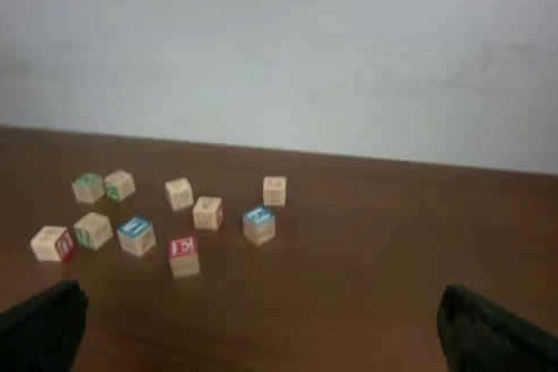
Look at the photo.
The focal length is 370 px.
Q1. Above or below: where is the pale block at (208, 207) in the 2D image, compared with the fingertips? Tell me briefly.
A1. In the 2D image, the pale block at (208, 207) is above the fingertips.

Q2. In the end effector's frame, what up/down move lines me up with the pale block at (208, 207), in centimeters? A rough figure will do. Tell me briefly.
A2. Move the gripper 18 centimetres down.

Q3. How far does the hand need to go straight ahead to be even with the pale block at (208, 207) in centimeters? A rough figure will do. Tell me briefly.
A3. Still 34 centimetres.

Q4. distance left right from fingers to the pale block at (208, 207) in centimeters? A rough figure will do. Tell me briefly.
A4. Something like 7 centimetres left.

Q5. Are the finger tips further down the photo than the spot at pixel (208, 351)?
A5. No.

